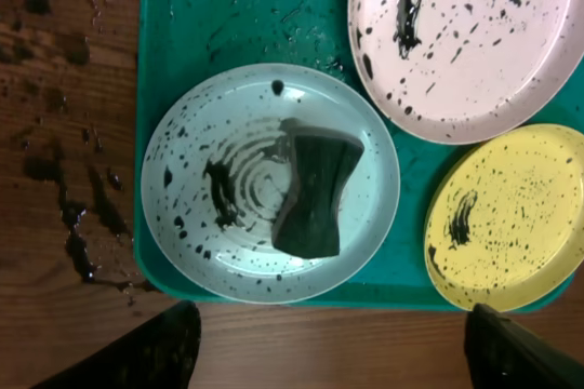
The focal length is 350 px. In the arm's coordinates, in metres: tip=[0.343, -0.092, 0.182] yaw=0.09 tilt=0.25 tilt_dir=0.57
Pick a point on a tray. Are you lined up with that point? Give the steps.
Tray: pixel (206, 37)
Spot straight below the gripper: (278, 159)
Gap right in the image: about -0.043 m
Gap up in the image: about 0.084 m
Image right, in the arm's axes = (cos(yaw), sin(yaw)) = (cos(0.09), sin(0.09)) = (0.996, 0.090)
Image up, in the arm's axes = (-sin(yaw), cos(yaw)) = (-0.090, 0.996)
Move = gap right * image right + gap up * image up = -0.043 * (0.996, 0.090) + 0.084 * (-0.090, 0.996) = (-0.050, 0.080) m
Goal = tip + move = (0.343, -0.092) + (-0.050, 0.080) = (0.293, -0.012) m
Distance to move = sqrt((-0.050)^2 + 0.080^2) = 0.094 m
Lined up (within 0.02 m)? 0.094 >= 0.02, so no
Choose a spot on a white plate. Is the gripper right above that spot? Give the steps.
White plate: pixel (460, 77)
Spot straight below the gripper: (278, 159)
Gap right in the image: about 0.140 m
Gap up in the image: about 0.060 m
Image right, in the arm's axes = (cos(yaw), sin(yaw)) = (cos(0.09), sin(0.09)) = (0.996, 0.090)
Image up, in the arm's axes = (-sin(yaw), cos(yaw)) = (-0.090, 0.996)
Move = gap right * image right + gap up * image up = 0.140 * (0.996, 0.090) + 0.060 * (-0.090, 0.996) = (0.134, 0.072) m
Goal = tip + move = (0.343, -0.092) + (0.134, 0.072) = (0.477, -0.020) m
Distance to move = sqrt(0.134^2 + 0.072^2) = 0.152 m
Lined up (within 0.02 m)? 0.152 >= 0.02, so no
